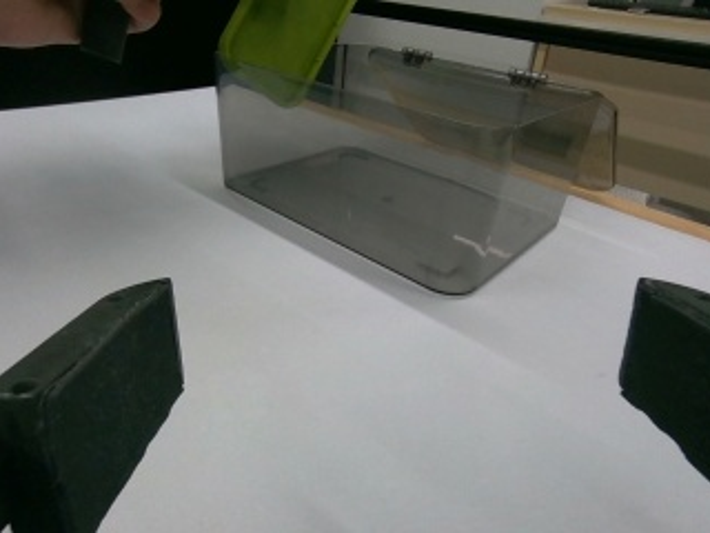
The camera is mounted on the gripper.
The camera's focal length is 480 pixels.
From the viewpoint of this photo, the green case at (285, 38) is 36 centimetres away.
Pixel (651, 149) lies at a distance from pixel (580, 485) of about 139 centimetres.
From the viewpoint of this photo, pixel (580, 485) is 18 centimetres away.
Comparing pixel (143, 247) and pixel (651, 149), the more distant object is pixel (651, 149).
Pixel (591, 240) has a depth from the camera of 35 centimetres.
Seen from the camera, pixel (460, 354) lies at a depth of 24 centimetres.
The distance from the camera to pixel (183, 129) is 50 centimetres.
